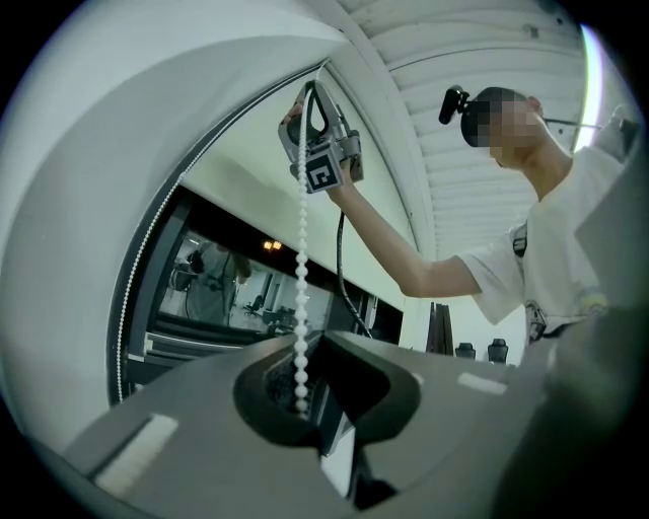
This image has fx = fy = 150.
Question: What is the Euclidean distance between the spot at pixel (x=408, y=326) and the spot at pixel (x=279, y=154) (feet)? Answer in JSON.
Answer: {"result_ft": 5.6}

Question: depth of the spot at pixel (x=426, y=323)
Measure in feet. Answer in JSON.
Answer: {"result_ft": 7.1}

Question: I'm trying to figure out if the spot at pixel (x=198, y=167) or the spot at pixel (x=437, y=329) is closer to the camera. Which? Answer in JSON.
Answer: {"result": "spot at pixel (x=198, y=167)"}

